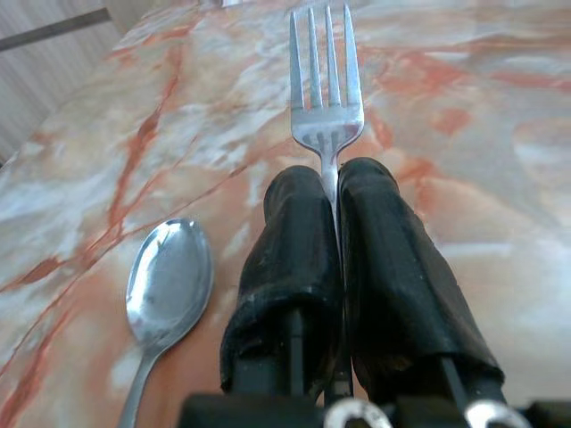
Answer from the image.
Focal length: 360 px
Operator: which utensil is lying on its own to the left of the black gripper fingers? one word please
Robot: spoon
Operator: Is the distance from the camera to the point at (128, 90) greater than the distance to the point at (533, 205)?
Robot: yes
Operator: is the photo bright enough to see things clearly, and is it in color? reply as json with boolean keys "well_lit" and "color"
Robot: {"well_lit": true, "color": true}
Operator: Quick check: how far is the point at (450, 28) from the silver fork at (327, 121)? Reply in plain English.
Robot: I get 243 mm.
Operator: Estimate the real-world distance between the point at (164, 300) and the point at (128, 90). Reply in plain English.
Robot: Straight line: 285 mm.
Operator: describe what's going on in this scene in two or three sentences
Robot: two black gripper fingers reach in from the bottom of the view, with a metal fork between them. a metal spoon lies off to the left. the surface underneath has a marble-like pattern in orange, white and grey.
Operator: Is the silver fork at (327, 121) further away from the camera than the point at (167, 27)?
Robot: no
